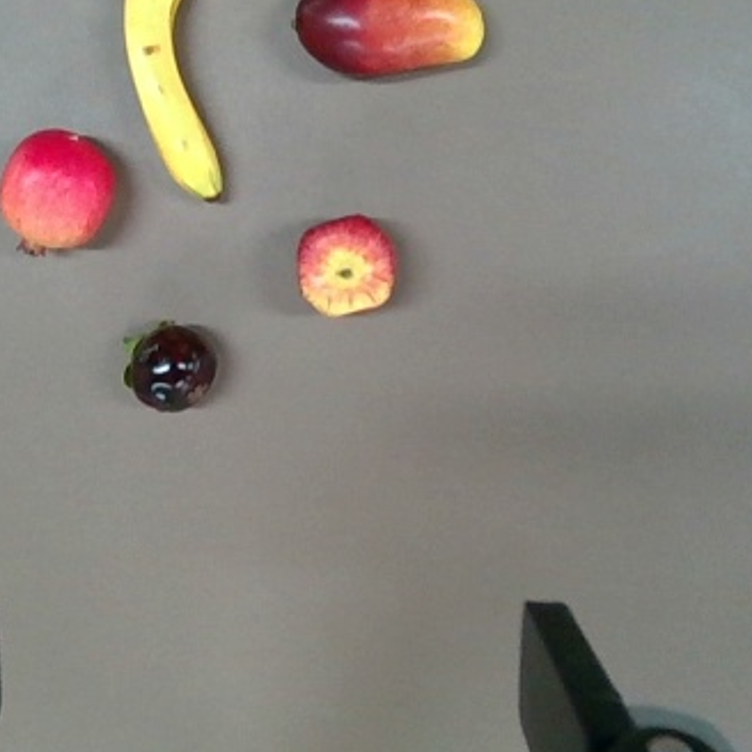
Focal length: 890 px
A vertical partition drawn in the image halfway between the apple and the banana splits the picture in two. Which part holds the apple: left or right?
right
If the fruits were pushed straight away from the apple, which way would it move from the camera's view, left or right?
left
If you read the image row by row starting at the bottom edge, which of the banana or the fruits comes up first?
the fruits
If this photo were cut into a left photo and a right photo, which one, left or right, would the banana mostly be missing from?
right
